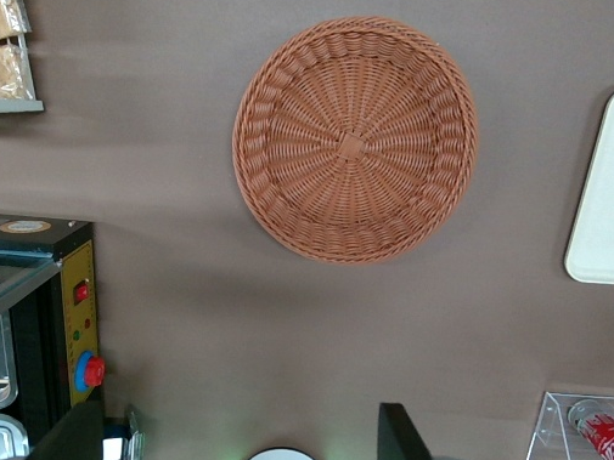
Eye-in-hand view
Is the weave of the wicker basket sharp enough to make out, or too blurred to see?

Sharp enough to make out

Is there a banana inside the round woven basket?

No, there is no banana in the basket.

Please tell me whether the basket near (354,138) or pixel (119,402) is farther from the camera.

pixel (119,402)

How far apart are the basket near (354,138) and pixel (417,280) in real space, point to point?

roughly 22.4 cm

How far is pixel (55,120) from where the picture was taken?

61.7 cm, roughly.

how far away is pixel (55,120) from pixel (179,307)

Roughly 30.8 cm.

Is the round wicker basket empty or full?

The wicker basket is empty.

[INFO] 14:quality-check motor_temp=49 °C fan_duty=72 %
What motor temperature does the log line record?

49 °C

